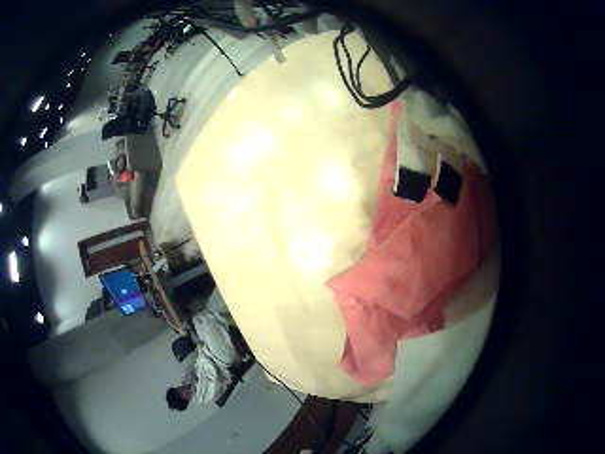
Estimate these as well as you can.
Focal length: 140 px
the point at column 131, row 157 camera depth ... 162.9 cm
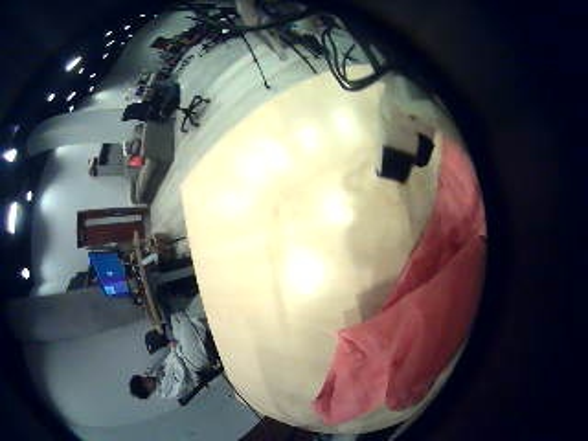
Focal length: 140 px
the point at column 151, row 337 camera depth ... 141.3 cm
